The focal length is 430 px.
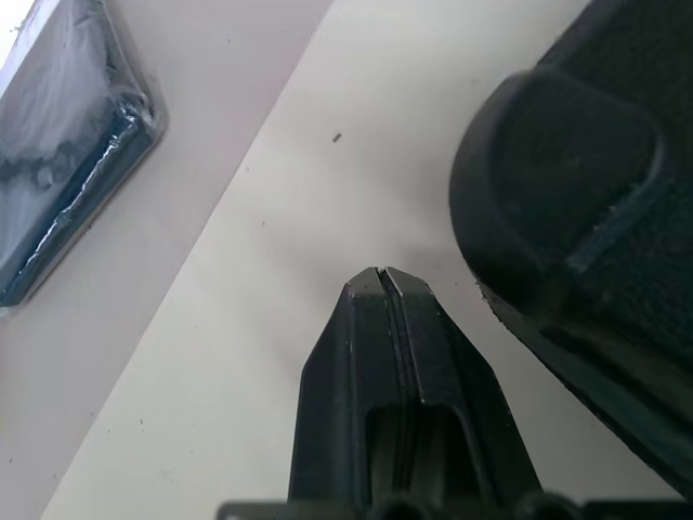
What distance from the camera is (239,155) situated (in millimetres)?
175

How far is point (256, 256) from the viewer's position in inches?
6.19

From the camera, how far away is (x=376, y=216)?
0.126 meters

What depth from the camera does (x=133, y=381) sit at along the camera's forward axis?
0.187 m

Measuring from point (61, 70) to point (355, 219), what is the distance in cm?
24.2

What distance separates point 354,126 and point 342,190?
0.021m

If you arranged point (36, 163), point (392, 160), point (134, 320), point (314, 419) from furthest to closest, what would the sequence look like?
point (36, 163) → point (134, 320) → point (392, 160) → point (314, 419)

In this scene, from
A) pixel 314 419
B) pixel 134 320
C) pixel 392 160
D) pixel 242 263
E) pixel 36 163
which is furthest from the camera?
pixel 36 163

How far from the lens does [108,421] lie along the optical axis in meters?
0.191

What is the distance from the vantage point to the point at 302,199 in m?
0.147

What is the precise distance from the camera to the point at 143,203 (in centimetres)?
21.2

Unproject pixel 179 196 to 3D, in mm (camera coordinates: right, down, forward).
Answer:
(-76, -29, 197)

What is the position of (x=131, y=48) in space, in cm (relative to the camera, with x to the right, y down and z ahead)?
(-11.3, -11.3, 22.6)

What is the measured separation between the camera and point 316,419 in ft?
0.198

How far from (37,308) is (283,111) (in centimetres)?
20.2

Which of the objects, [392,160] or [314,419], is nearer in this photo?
[314,419]

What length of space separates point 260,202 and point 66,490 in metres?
0.167

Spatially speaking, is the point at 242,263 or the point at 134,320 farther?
the point at 134,320

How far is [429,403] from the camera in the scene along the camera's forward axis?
59 mm

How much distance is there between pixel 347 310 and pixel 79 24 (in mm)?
287

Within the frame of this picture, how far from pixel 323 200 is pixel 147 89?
132mm

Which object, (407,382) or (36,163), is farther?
(36,163)

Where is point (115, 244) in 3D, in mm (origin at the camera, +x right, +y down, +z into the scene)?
(-118, -8, 220)
